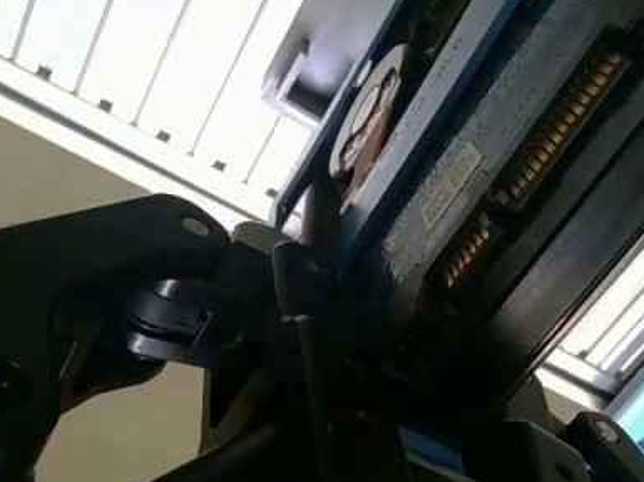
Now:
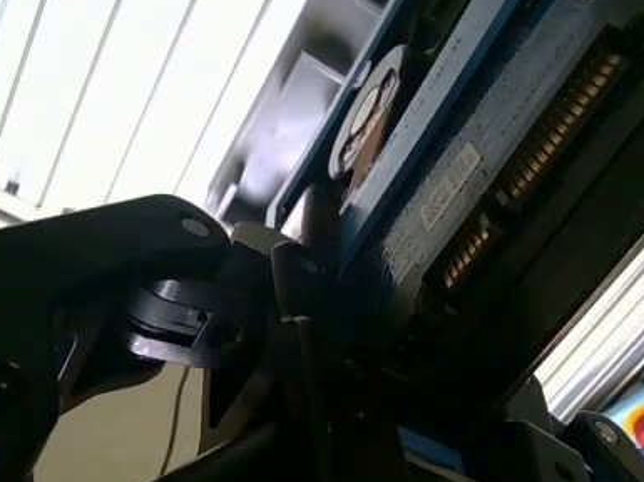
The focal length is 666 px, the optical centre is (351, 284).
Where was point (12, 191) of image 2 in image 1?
[44, 76]
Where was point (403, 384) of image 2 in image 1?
moved
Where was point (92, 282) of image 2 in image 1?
on the gripper
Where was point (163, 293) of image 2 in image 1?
moved
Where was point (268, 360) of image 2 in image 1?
on the gripper
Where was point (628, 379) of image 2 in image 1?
out of view
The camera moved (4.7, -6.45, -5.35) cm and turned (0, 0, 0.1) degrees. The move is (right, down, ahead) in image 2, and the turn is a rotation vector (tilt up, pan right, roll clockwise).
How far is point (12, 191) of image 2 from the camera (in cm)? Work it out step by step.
Match in image 1: (44, 76)
Lens distortion: small
With the camera's turn undone = (44, 76) rotated by (0, 0, -0.1) degrees = (44, 77)
Shift in y = 77 - 191 = -114 px
Pixels from centre = 77 - 284 = -207 px
Depth = (focal length * move down - pixels from centre * move ahead) / shift = (666 * (-6.45) - (-207) * (-5.35)) / (-114) = (-4295.7 - 1107.45) / (-114) = -5403.15 / (-114) = 47.4 cm
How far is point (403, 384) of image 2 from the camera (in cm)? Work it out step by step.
Match in image 1: it moved, so can't triangulate
Depth ≈ 11.3 cm
